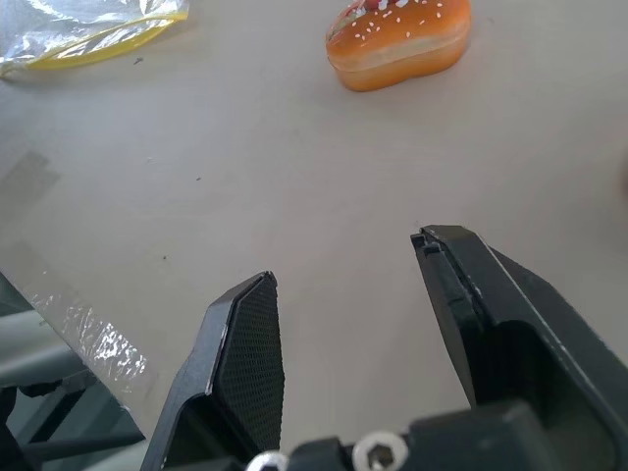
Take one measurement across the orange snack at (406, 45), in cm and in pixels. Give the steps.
Actual size: about 7.8 cm
Endpoints: (327, 45), (465, 45)
Apparent size = 465 - 327 = 138 px
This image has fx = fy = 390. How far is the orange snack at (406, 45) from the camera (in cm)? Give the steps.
Depth = focal length * actual size / apparent size = 390 * 7.8 / 138 = 22.0 cm
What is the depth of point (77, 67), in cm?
32.2
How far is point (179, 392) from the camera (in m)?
0.06
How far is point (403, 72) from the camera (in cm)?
22.5
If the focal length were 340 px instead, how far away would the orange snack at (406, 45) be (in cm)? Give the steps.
Depth = focal length * actual size / apparent size = 340 * 7.8 / 138 = 19.2 cm
